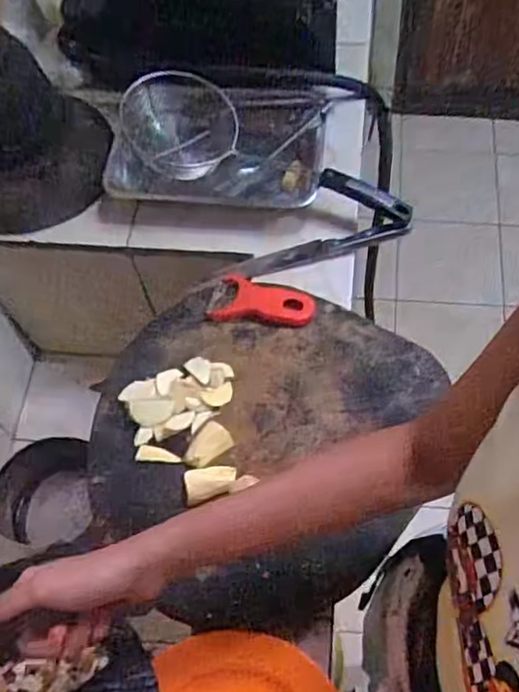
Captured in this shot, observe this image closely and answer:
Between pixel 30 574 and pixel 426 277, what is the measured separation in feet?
4.875

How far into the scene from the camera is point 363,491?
433 mm

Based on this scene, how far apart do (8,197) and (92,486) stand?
46.2 centimetres

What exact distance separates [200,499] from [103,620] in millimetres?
186

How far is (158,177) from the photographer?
89.1cm

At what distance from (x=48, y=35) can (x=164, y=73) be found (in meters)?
0.231

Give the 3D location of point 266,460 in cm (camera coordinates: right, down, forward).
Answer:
(0.7, 11.4, 60.6)

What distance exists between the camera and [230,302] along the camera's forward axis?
705 millimetres

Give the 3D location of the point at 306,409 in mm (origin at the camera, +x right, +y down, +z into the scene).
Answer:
(49, 66, 634)

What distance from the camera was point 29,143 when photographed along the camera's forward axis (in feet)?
2.819

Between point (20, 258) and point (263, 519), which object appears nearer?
point (263, 519)

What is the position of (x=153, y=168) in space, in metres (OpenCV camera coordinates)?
(-0.139, -0.234, 0.890)

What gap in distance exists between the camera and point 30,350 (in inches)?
40.68

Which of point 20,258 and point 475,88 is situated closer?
point 20,258

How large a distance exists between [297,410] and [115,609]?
28.2 cm

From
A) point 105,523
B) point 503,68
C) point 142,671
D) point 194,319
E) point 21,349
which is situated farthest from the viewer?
point 503,68

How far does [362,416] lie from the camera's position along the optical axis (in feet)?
2.041

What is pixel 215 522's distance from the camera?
0.426 m

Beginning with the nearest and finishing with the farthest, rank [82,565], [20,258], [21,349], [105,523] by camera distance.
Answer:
[82,565] < [105,523] < [20,258] < [21,349]

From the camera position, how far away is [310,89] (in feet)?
3.067

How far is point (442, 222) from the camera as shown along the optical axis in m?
1.839

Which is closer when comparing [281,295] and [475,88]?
[281,295]

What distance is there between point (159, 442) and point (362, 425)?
0.205m
